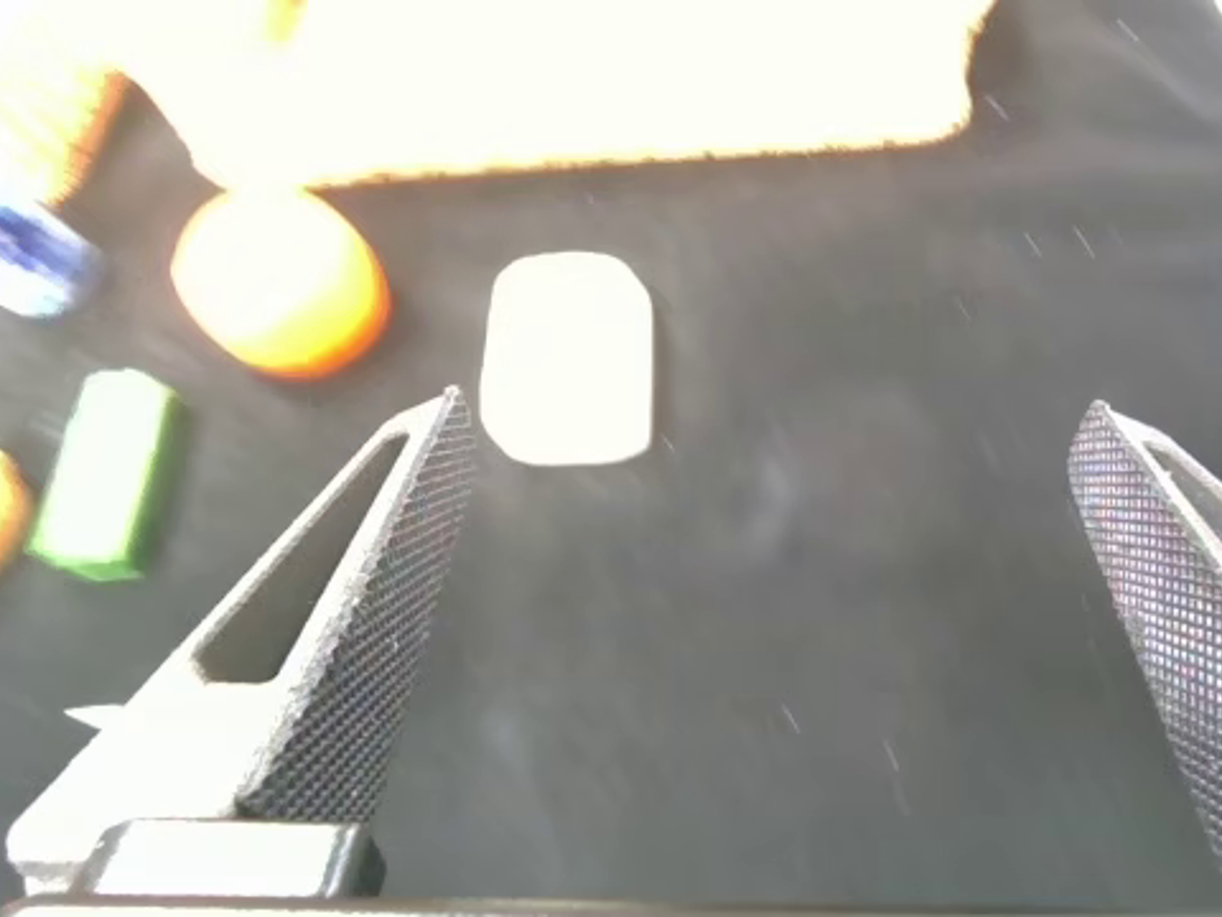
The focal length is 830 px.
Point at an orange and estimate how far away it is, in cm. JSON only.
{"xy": [276, 271], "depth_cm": 33.0}
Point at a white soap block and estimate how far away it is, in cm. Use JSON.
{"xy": [566, 393], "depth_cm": 33.5}
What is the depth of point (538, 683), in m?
0.28
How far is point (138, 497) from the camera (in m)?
0.33
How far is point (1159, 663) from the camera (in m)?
0.11
